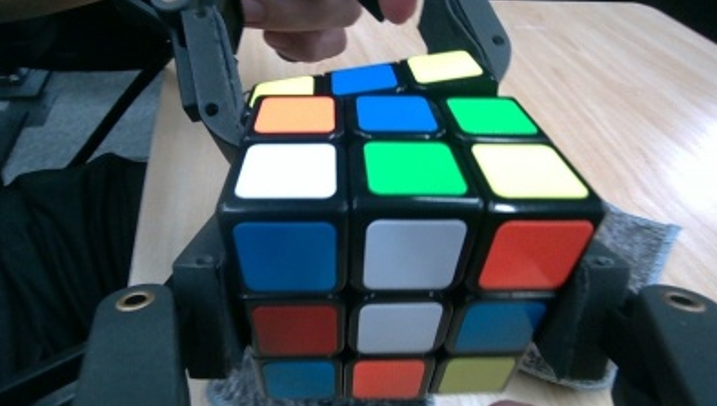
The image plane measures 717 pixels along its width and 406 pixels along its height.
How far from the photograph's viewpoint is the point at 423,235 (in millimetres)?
68

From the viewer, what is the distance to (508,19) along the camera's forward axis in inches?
17.80

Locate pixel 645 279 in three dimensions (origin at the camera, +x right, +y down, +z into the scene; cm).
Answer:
(15.7, 4.2, 22.0)

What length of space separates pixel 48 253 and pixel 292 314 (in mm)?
264

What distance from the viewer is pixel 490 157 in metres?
0.074

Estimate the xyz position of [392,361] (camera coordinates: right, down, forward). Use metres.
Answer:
(0.007, 0.035, 0.088)

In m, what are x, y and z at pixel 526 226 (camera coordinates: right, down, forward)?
(0.028, 0.004, 0.067)

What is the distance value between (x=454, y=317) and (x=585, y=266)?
0.085 ft

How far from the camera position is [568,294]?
0.076 m

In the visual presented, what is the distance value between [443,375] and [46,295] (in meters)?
0.265

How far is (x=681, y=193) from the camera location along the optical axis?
27.6cm

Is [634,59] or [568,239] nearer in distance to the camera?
[568,239]

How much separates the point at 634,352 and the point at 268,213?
0.063m

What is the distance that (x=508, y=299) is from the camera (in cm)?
7.7

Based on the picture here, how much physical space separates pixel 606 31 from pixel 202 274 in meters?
0.543

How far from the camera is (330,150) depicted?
7.3 cm

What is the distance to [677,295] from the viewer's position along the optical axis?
0.218ft

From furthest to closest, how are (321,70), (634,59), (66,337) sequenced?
(634,59) > (321,70) > (66,337)

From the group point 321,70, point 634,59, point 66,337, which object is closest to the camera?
point 66,337

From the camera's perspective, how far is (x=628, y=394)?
6.5 centimetres

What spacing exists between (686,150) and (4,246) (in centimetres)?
49.7

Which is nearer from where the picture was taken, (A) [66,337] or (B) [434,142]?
(B) [434,142]
